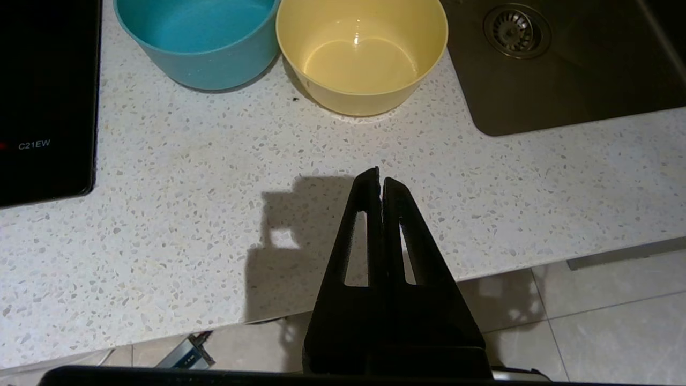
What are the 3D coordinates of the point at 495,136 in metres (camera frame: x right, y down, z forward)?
(0.122, -0.049, 0.280)

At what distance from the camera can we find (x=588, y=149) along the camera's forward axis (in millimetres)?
274

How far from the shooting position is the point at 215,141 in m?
0.27

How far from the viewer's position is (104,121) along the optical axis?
278 mm

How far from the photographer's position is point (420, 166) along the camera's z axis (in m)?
0.27

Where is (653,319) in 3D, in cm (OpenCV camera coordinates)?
(95.7, 37.8, 106.4)

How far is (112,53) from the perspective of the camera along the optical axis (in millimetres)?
298

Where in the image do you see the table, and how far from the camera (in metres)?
(161, 224), 0.257 metres

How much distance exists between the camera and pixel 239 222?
0.26 meters

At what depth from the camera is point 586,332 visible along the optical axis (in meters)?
1.04

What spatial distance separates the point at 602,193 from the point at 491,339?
0.89m

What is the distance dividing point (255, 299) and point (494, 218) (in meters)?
0.18

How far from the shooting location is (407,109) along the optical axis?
0.937 ft

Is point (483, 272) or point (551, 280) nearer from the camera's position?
point (483, 272)

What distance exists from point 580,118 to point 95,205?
396 mm

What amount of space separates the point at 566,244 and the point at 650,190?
0.08 meters

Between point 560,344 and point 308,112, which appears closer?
point 308,112
